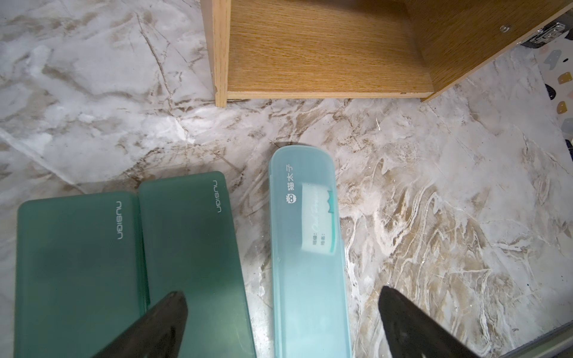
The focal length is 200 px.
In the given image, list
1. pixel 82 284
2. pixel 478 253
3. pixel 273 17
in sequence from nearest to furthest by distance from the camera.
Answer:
pixel 82 284 < pixel 273 17 < pixel 478 253

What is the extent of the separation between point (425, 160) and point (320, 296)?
23.9 centimetres

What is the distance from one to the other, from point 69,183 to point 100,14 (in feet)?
0.53

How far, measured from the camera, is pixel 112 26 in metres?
0.20

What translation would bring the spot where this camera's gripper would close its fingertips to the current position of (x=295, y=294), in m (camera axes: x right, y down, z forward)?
(0.011, 0.044, 0.091)

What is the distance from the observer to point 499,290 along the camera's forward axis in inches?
11.31

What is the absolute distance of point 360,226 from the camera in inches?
9.40

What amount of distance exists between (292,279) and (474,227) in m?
0.30

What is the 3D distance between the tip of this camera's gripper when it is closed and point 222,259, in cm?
8.8

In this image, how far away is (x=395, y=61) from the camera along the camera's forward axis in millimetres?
283

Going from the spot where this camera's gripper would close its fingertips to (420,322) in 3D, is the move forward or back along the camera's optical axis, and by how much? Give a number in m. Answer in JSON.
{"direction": "back", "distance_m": 0.026}

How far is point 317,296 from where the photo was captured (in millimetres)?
192

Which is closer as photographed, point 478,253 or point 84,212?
point 84,212

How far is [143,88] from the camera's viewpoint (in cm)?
19.9

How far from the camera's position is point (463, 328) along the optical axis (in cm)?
25.6

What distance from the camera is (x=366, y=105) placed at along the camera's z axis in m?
0.28

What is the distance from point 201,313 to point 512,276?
0.43 m

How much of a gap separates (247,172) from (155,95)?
116 mm

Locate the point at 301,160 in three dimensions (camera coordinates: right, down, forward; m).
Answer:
(0.019, -0.025, 0.212)

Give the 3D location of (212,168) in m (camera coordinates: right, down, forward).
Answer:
(-0.072, -0.016, 0.204)

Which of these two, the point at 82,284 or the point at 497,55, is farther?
the point at 497,55

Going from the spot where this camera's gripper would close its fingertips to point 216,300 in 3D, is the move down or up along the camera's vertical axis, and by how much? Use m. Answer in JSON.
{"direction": "down", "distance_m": 0.035}

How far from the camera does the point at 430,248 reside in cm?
26.4

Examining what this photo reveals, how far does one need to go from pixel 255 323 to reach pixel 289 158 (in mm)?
151

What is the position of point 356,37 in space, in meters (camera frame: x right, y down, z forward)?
(0.098, -0.187, 0.270)

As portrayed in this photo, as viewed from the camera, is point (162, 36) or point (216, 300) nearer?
point (216, 300)

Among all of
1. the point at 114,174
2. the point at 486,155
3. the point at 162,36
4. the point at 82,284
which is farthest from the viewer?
the point at 486,155
